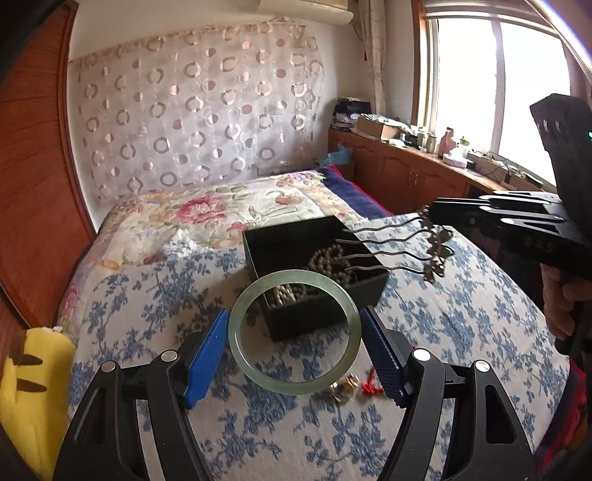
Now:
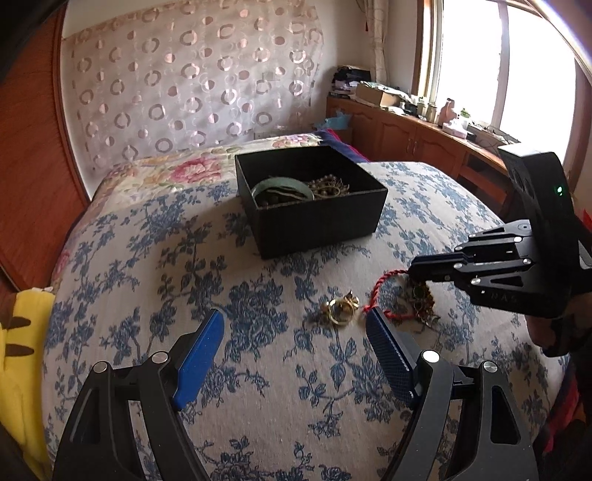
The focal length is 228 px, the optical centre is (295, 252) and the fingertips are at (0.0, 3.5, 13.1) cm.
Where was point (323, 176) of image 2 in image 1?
[328, 245]
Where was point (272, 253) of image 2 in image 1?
[282, 336]
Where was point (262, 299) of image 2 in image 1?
[274, 380]
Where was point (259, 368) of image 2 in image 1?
[274, 439]
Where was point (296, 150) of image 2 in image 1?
[302, 223]
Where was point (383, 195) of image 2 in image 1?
[384, 280]
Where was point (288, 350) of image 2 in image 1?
[298, 424]
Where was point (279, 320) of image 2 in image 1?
[289, 399]
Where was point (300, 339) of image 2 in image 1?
[308, 415]
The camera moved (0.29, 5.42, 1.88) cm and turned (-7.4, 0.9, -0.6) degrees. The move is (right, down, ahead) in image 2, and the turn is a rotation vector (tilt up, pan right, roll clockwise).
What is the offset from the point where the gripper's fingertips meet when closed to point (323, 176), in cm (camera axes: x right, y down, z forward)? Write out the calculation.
In image 1: (328, 245)
Lens distortion: too large to triangulate
Depth by eye ~ 30.1 cm
Right of the camera ~ 3.8 cm
Down from the camera ~ -10.5 cm
From the fingertips = (right, down, depth) - fingertips = (3.8, -10.5, 30.1) - (0.0, 3.5, 13.1) = (3.8, -14.0, 17.0) cm
Between the fingers? no
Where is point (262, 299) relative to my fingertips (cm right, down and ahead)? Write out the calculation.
In image 1: (274, 380)
Lens distortion: too large to triangulate
Depth by eye ~ 17.8 cm
Right of the camera = (x - centre x) * depth / focal length = (262 - 295) * 17.8 / 228 = -2.6 cm
Down from the camera = (y - centre y) * depth / focal length = (299 - 252) * 17.8 / 228 = 3.7 cm
From the fingertips = (right, down, depth) - fingertips = (-2.6, 3.7, 17.8) - (0.0, 3.5, 13.1) = (-2.6, 0.2, 4.7) cm
Between the fingers? no
